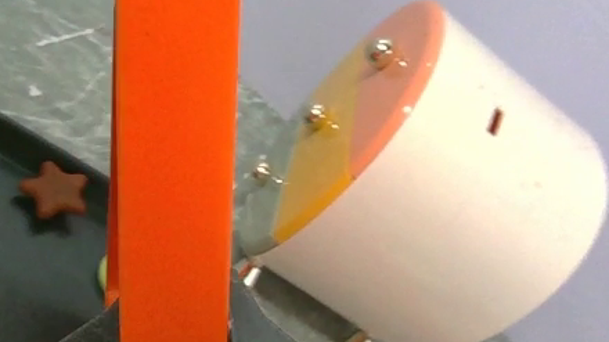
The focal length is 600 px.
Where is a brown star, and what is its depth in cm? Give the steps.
Position in the image: (56, 186)
Edge pixels: (21, 190), (82, 190)
Span in the image = 82 − 21 = 61 px
Real span ≈ 4.5 cm
Distance = focal length × real span / span in the image = 600 × 4.5 / 61 = 44.3 cm
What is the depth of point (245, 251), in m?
0.502
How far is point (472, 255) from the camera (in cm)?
39.8
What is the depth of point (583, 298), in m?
0.647
